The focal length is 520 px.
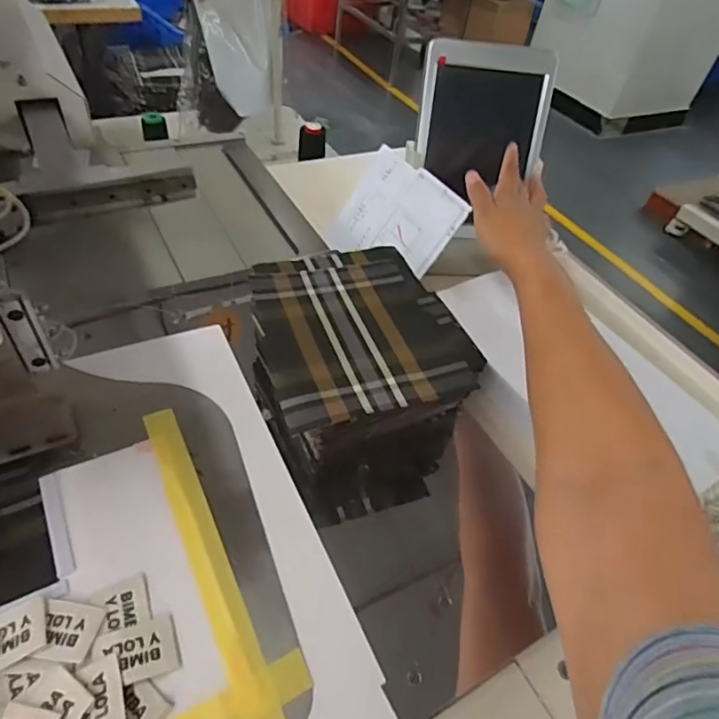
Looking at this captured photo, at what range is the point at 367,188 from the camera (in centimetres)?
63.8

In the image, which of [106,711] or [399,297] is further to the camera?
[399,297]

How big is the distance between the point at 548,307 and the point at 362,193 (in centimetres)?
31.2

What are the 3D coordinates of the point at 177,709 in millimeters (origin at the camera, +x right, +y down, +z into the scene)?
(-109, 209, 312)

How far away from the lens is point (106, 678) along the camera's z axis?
30.9 cm

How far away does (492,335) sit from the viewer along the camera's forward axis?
1.756 ft

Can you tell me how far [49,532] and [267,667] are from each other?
18.0cm

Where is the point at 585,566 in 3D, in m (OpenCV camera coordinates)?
(0.120, 0.110, 0.278)

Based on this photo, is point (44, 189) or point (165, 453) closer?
point (165, 453)

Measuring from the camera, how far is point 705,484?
0.446m

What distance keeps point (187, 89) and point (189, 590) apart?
88.5 centimetres

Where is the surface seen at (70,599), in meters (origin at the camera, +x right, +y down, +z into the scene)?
(-0.188, 0.156, 0.340)

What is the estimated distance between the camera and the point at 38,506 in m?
0.381

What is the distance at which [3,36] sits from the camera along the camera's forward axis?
0.767 m

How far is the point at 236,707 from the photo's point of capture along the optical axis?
1.042 feet

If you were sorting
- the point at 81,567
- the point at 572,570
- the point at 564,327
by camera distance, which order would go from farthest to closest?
the point at 564,327 > the point at 81,567 > the point at 572,570

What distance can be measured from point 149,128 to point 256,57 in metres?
0.241

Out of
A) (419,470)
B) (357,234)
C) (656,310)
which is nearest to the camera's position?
(419,470)

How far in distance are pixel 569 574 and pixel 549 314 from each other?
8.12 inches

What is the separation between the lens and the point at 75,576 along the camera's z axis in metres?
0.353

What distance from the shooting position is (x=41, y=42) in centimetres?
74.6

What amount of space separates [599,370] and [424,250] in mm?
257

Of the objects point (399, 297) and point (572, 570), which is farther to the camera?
point (399, 297)
